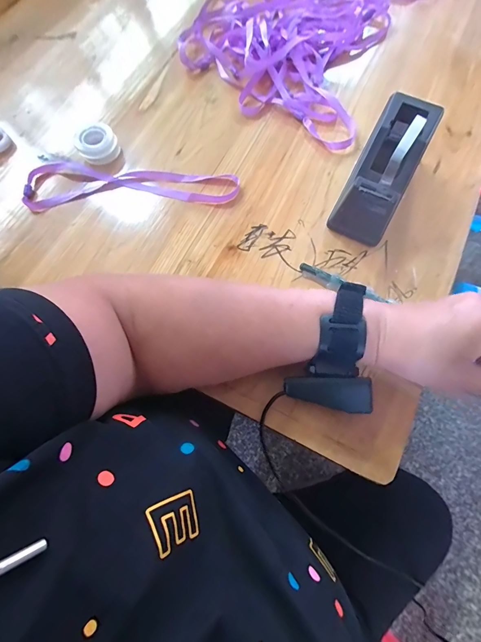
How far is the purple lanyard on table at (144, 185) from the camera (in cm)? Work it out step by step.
Edge pixels: (24, 188), (238, 178)
Physical size ≈ 25.9 cm
Apparent size = √((238 - 24)² + (188 - 178)²) = 214 px
Focal length ≈ 320 px
Depth = focal length × physical size / apparent size = 320 × 25.9 / 214 = 38.7 cm
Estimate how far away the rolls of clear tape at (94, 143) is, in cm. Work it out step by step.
Edge pixels: (74, 145), (119, 145)
Physical size ≈ 5.5 cm
Apparent size = 119 - 74 = 45 px
Depth = focal length × physical size / apparent size = 320 × 5.5 / 45 = 39.1 cm
